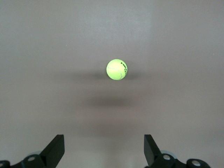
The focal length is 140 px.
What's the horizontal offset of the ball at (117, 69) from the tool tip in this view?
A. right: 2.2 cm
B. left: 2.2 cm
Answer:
A
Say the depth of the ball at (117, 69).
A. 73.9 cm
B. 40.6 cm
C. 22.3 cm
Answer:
B
